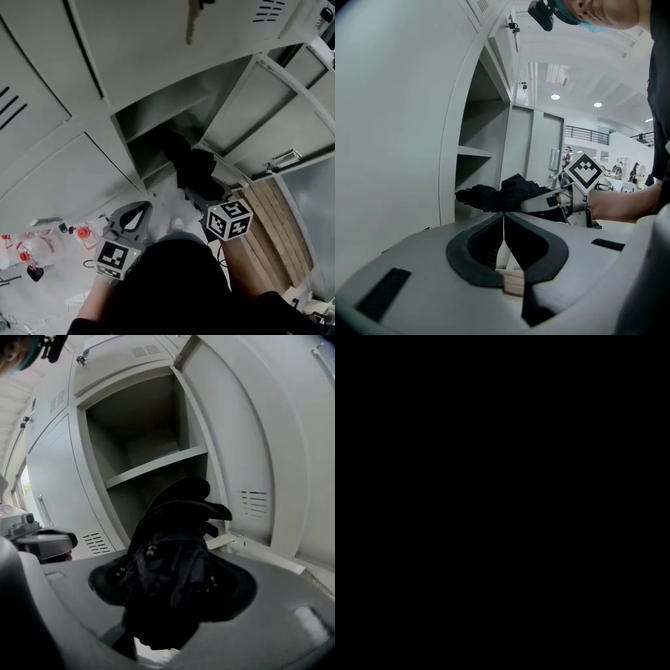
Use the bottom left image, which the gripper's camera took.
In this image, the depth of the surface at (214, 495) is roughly 276 mm.
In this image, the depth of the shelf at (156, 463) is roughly 225 mm.
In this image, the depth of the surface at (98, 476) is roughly 196 mm.
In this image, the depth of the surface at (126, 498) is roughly 347 mm.
